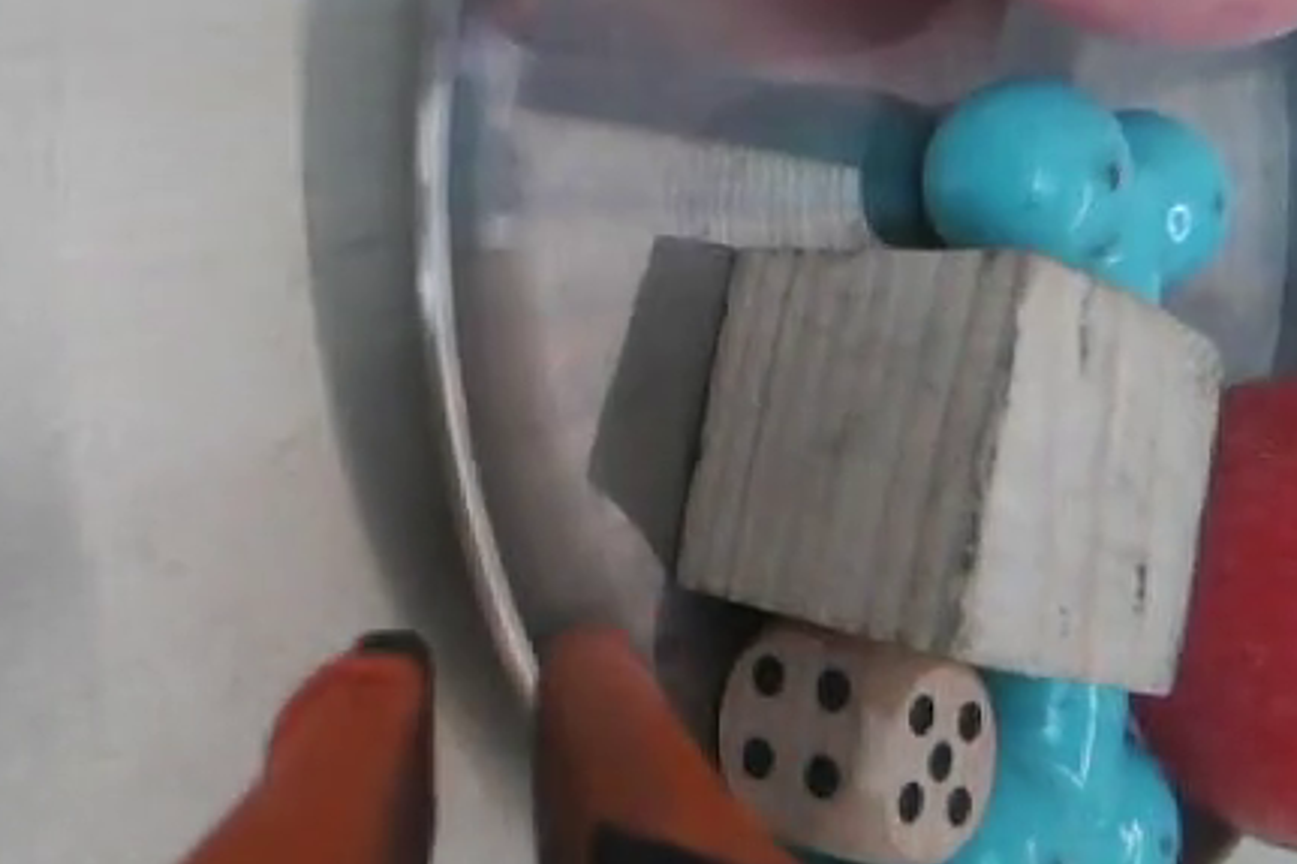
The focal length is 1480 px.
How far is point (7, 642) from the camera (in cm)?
15.9
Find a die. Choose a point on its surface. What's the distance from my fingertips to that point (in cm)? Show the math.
Where the fingertips would meet: pixel (499, 740), depth ≈ 12.0 cm
Die: pixel (859, 742), depth ≈ 20.0 cm
Forward = object depth - fingertip depth = 20.0 - 12.0 = 8.0 cm
Right of the fingertips ≈ 4.9 cm
Down from the fingertips ≈ 2.1 cm
Straight-line distance = sqrt(forward^2 + right^2 + down^2) = sqrt(8.0^2 + 4.9^2 + 2.1^2) = 9.6 cm
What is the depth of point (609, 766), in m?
0.09
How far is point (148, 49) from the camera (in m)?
0.17
